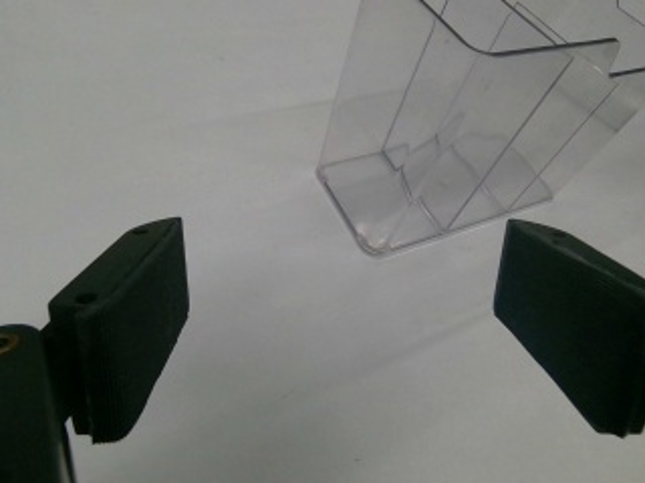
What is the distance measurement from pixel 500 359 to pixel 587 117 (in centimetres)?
10.4

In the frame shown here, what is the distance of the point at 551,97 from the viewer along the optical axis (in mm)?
151

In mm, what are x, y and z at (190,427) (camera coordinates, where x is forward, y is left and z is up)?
(144, 44, -62)

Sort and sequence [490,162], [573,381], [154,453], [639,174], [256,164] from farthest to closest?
[639,174] > [256,164] > [490,162] > [154,453] > [573,381]

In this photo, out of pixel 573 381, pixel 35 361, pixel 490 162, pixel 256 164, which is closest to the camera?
pixel 35 361

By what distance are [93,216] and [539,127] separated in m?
0.182

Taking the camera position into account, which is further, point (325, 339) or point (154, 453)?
point (325, 339)

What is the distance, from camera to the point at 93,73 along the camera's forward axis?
23.3cm

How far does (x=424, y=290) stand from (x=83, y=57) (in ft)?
0.726

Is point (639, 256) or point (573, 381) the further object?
point (639, 256)

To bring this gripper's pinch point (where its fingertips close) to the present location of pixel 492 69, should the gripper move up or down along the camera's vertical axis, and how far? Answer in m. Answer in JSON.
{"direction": "up", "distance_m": 0.050}

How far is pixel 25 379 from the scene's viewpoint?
5.8cm

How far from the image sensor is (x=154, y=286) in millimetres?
83

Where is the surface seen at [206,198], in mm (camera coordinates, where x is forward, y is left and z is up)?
(200, 53, 20)

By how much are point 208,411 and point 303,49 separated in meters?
0.230

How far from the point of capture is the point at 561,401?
0.177 meters

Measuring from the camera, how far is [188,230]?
0.618ft

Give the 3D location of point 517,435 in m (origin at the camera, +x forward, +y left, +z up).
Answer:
(0.165, -0.073, -0.073)

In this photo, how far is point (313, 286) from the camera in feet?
0.605

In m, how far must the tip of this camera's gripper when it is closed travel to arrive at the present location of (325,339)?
0.071

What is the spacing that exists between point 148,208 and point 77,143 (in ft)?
0.169

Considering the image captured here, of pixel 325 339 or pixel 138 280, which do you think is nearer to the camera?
pixel 138 280

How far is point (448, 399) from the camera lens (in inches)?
6.61

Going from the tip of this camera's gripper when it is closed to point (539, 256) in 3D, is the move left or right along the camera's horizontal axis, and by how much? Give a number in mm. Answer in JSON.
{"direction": "right", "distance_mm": 38}

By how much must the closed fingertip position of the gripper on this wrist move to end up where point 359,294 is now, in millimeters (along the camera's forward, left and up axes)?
(75, -8, -21)

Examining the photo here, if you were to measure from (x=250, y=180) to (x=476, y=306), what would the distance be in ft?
0.393

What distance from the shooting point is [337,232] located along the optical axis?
204 millimetres
